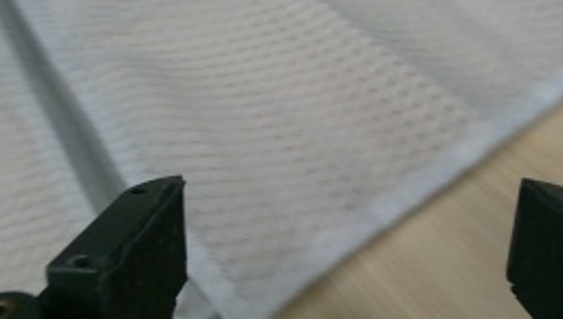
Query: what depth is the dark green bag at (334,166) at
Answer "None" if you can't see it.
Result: None
